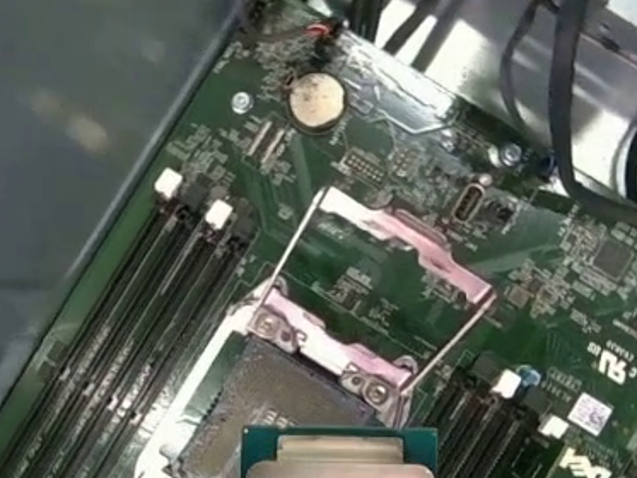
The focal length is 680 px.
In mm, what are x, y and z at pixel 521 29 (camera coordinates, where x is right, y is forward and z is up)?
(77, 262, 80)

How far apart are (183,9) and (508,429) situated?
0.589 feet

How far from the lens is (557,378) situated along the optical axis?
0.249 metres

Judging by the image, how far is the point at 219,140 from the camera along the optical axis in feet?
0.828

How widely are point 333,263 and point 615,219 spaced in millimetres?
106

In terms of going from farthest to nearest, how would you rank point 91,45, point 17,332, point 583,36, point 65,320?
point 583,36 → point 65,320 → point 17,332 → point 91,45

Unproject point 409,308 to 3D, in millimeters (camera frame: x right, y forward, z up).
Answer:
(33, 249, -26)

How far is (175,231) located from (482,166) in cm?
11.6

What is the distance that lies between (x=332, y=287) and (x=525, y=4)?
13.6 centimetres

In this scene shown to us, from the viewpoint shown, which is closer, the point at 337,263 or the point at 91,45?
the point at 91,45

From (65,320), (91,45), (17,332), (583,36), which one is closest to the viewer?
(91,45)

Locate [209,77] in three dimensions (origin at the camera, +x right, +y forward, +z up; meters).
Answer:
(-0.041, 0.254, 0.060)

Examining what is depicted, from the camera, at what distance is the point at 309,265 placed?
25.0 centimetres

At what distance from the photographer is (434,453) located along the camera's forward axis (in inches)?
5.90

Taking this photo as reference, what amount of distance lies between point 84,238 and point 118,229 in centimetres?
1.6

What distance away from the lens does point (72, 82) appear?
0.540 ft

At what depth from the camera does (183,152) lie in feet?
0.827

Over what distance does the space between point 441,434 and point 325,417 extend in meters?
0.043

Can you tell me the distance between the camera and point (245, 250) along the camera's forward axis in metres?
0.247

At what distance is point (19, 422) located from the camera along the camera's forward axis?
0.798 ft

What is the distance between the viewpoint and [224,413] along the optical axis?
0.795ft

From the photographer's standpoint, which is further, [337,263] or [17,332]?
[337,263]

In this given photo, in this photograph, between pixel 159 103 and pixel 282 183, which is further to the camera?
pixel 282 183
